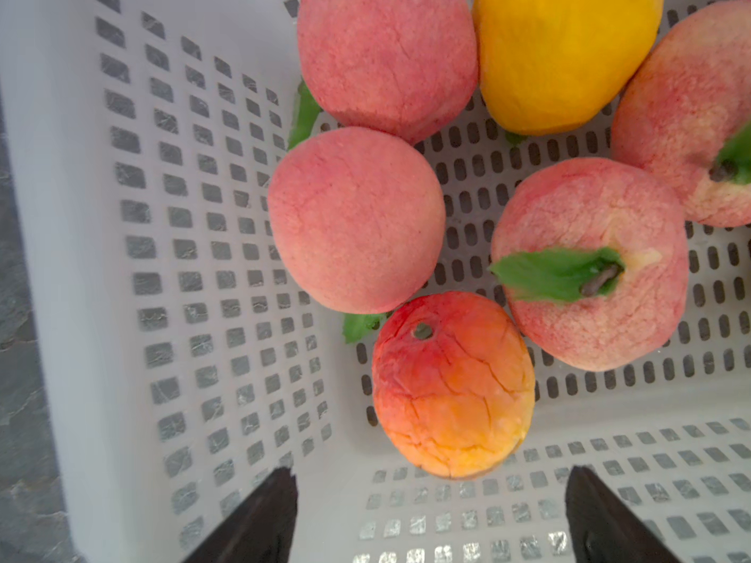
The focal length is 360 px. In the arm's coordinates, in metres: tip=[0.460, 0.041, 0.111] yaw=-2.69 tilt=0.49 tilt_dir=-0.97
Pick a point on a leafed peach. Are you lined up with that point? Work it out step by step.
Leafed peach: pixel (590, 265)
Where the gripper would land: (436, 453)
Offset right in the image: about 0.051 m
Offset up in the image: about 0.059 m
Image right, in the arm's axes = (cos(yaw), sin(yaw)) = (cos(-2.69), sin(-2.69)) = (-0.900, -0.436)
Image up, in the arm's axes = (-sin(yaw), cos(yaw)) = (0.436, -0.900)
Move = offset right * image right + offset up * image up = 0.051 * (-0.900, -0.436) + 0.059 * (0.436, -0.900) = (-0.020, -0.075) m
New position = tip + move = (0.460, 0.041) + (-0.020, -0.075) = (0.440, -0.034) m
Distance to move = sqrt((-0.020)^2 + (-0.075)^2) = 0.078 m
Lined up (within 0.02 m)? 0.078 >= 0.02, so no
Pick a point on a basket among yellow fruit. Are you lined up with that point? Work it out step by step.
Basket among yellow fruit: pixel (561, 45)
Where the gripper would land: (436, 453)
Offset right in the image: about 0.041 m
Offset up in the image: about 0.127 m
Image right, in the arm's axes = (cos(yaw), sin(yaw)) = (cos(-2.69), sin(-2.69)) = (-0.900, -0.436)
Image up, in the arm's axes = (-sin(yaw), cos(yaw)) = (0.436, -0.900)
Move = offset right * image right + offset up * image up = 0.041 * (-0.900, -0.436) + 0.127 * (0.436, -0.900) = (0.018, -0.132) m
New position = tip + move = (0.460, 0.041) + (0.018, -0.132) = (0.478, -0.091) m
Distance to move = sqrt(0.018^2 + (-0.132)^2) = 0.133 m
Lined up (within 0.02 m)? 0.133 >= 0.02, so no
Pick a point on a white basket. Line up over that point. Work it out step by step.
White basket: pixel (81, 253)
Where the gripper would land: (436, 453)
Offset right in the image: about -0.094 m
Offset up in the image: about 0.059 m
Image right, in the arm's axes = (cos(yaw), sin(yaw)) = (cos(-2.69), sin(-2.69)) = (-0.900, -0.436)
Image up, in the arm's axes = (-sin(yaw), cos(yaw)) = (0.436, -0.900)
Move = offset right * image right + offset up * image up = -0.094 * (-0.900, -0.436) + 0.059 * (0.436, -0.900) = (0.110, -0.012) m
New position = tip + move = (0.460, 0.041) + (0.110, -0.012) = (0.570, 0.029) m
Distance to move = sqrt(0.110^2 + (-0.012)^2) = 0.111 m
Lined up before the move (within 0.02 m)? 0.111 >= 0.02, so no
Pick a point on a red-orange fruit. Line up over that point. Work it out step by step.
Red-orange fruit: pixel (453, 387)
Where the gripper would land: (436, 453)
Offset right in the image: about 0.006 m
Offset up in the image: about 0.021 m
Image right, in the arm's axes = (cos(yaw), sin(yaw)) = (cos(-2.69), sin(-2.69)) = (-0.900, -0.436)
Image up, in the arm's axes = (-sin(yaw), cos(yaw)) = (0.436, -0.900)
Move = offset right * image right + offset up * image up = 0.006 * (-0.900, -0.436) + 0.021 * (0.436, -0.900) = (0.004, -0.022) m
New position = tip + move = (0.460, 0.041) + (0.004, -0.022) = (0.464, 0.019) m
Distance to move = sqrt(0.004^2 + (-0.022)^2) = 0.022 m
Lined up before the move (within 0.02 m)? 0.022 >= 0.02, so no
